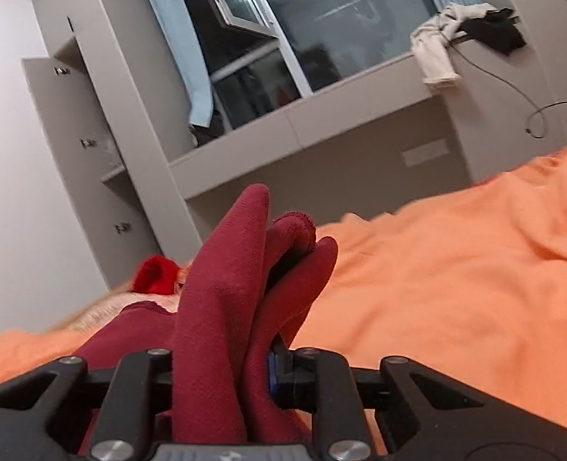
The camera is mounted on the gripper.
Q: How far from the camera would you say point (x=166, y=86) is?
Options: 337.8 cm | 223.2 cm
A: 223.2 cm
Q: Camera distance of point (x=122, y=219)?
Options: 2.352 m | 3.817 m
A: 2.352 m
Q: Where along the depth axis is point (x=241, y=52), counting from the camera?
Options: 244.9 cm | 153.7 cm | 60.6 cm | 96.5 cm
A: 244.9 cm
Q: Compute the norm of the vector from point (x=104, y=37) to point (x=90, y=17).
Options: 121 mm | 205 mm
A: 205 mm
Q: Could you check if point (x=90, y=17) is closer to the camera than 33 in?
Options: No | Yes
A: No
